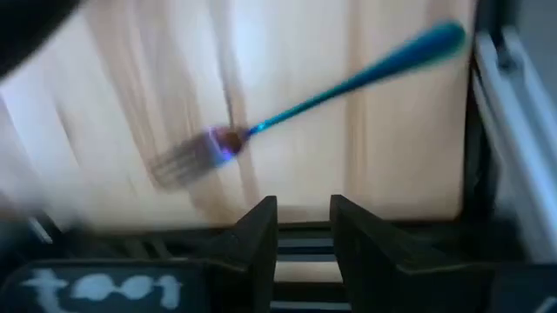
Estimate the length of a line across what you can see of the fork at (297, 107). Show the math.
Physical size ~ 23.9 cm
Endpoints: (154, 178), (461, 27)
Size in the image = sqrt((461 - 154)**2 + (178 - 27)**2) = 342 px
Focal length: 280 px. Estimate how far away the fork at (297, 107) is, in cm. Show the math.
Distance from the camera = focal length * physical size / size in the image = 280 * 23.9 / 342 = 19.6 cm
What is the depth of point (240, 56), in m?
0.190
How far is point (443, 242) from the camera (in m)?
0.200
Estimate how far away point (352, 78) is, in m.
0.189
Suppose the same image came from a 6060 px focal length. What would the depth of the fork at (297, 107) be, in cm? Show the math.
Distance from the camera = focal length * physical size / size in the image = 6060 * 23.9 / 342 = 423.5 cm
